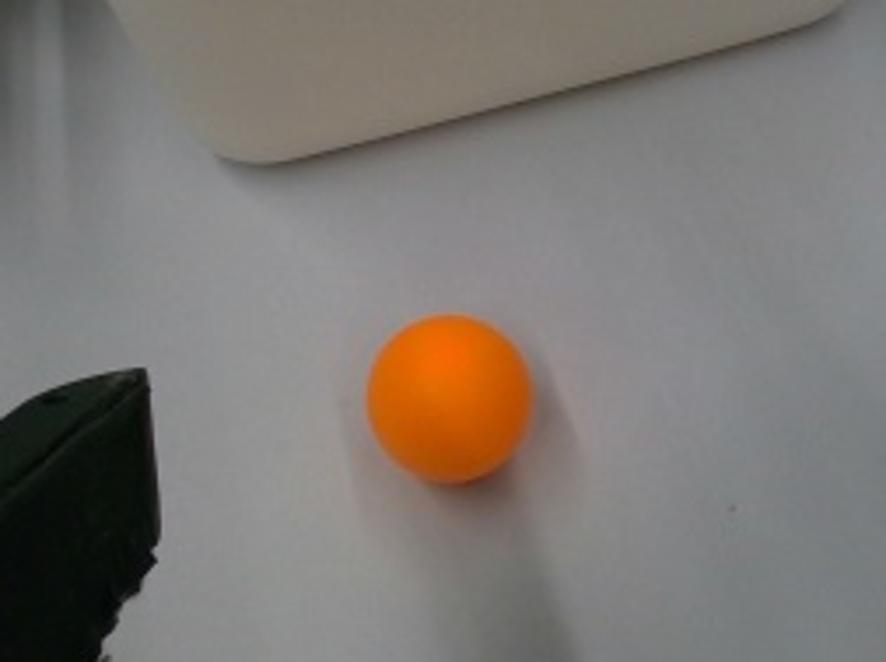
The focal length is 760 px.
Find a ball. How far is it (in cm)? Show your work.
Location: (450, 397)
Opposite edges: (450, 316), (450, 485)
Span in pixels = 485 - 316 = 169 px
True span ≈ 3.9 cm
Distance = focal length × true span / span in pixels = 760 × 3.9 / 169 = 17.5 cm
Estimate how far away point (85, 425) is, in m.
0.064
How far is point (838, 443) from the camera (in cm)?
19.4
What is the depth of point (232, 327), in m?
0.224
